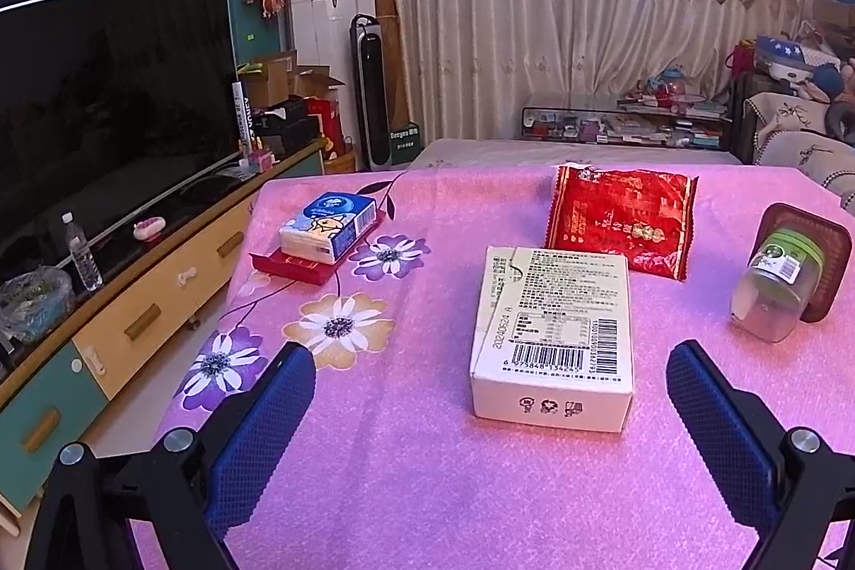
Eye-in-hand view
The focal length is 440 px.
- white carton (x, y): <552, 336>
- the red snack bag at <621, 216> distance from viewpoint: 12 inches.
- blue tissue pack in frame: Yes.
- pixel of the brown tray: <828, 250>
